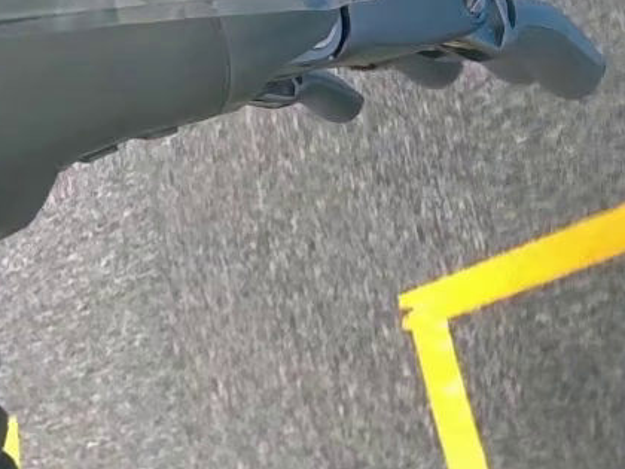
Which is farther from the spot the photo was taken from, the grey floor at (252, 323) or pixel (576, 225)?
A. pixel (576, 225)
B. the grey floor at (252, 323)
B. the grey floor at (252, 323)
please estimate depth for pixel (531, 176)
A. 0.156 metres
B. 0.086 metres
A. 0.156 metres
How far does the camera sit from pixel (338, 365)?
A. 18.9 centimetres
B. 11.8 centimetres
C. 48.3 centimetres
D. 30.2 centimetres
A. 18.9 centimetres
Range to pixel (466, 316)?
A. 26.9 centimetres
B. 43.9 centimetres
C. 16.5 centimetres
C. 16.5 centimetres
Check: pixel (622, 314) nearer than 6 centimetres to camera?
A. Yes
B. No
B. No
